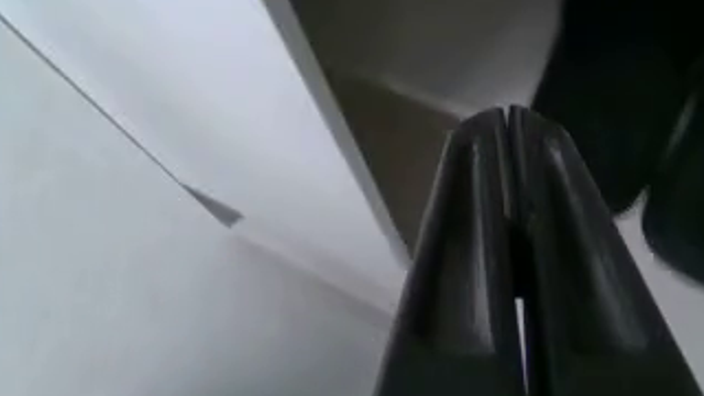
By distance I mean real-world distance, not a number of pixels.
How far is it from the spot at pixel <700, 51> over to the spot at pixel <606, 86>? 57mm
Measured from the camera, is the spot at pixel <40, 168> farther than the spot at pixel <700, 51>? yes
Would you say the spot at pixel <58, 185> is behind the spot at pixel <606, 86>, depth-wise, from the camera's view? yes
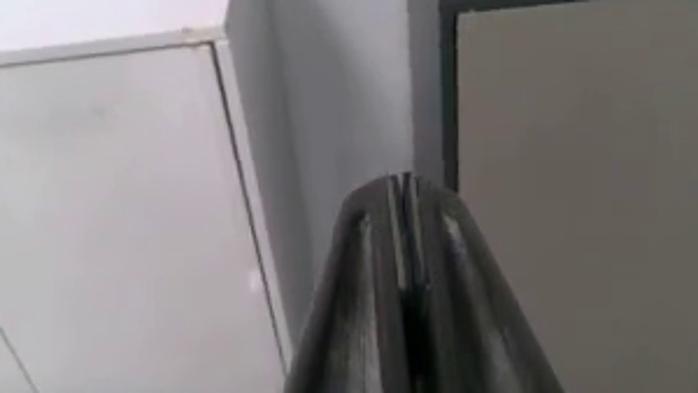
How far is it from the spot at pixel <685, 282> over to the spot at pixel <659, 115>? 240mm
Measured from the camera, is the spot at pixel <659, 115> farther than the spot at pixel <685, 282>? no
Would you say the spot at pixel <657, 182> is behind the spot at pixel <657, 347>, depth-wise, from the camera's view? no
